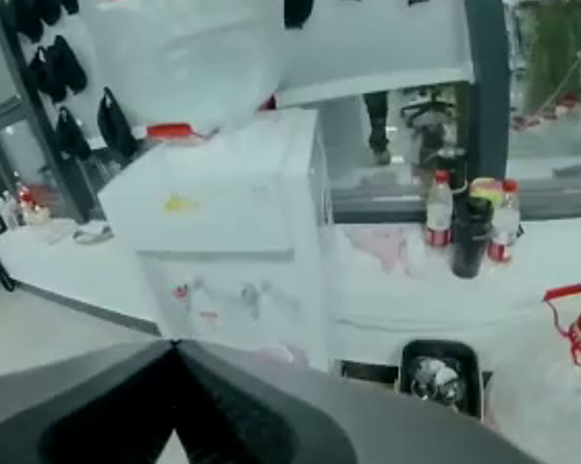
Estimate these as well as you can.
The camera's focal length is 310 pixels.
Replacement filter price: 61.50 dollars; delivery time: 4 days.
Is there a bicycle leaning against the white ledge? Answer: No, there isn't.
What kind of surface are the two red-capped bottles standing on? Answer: A white ledge by a window
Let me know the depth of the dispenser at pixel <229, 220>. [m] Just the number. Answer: 0.369
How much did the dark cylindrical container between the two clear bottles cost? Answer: The photo can't tell us what it cost.
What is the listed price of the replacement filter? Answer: The replacement filter is listed at 61.50 dollars.
